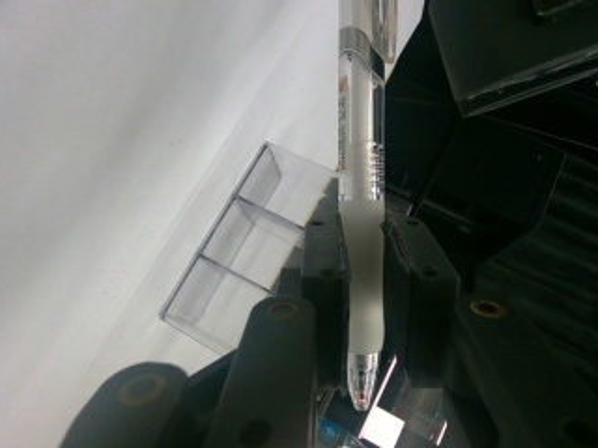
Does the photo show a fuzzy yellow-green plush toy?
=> No.
